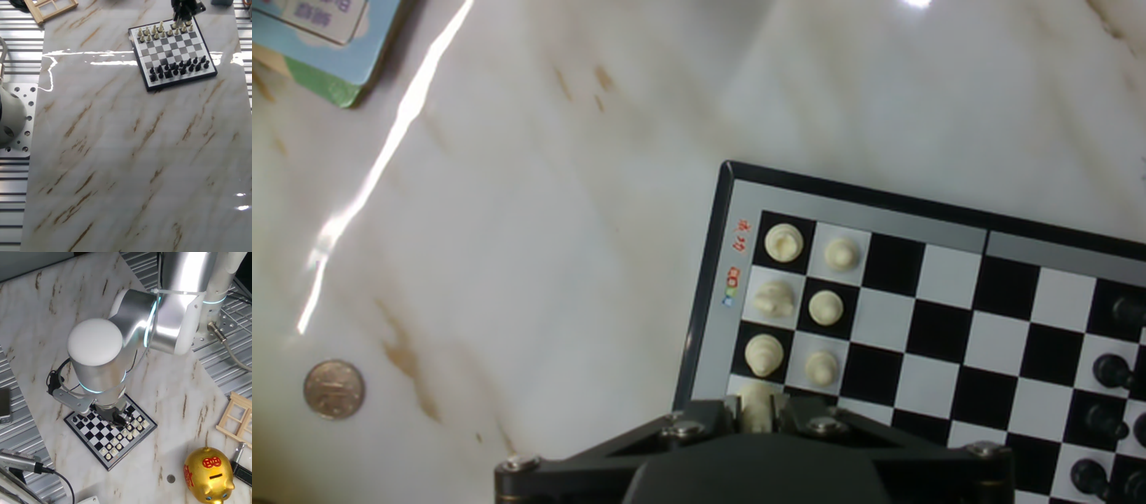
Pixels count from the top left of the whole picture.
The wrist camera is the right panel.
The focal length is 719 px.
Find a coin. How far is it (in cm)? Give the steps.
Location: (333, 389)
Endpoints: (303, 389), (364, 389)
Apparent span = 364 - 303 = 61 px
True span ~ 2.6 cm
Distance from the camera = focal length * true span / apparent span = 719 * 2.6 / 61 = 30.6 cm
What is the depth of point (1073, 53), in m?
0.303
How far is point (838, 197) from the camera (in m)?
0.289
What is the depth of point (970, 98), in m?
0.303
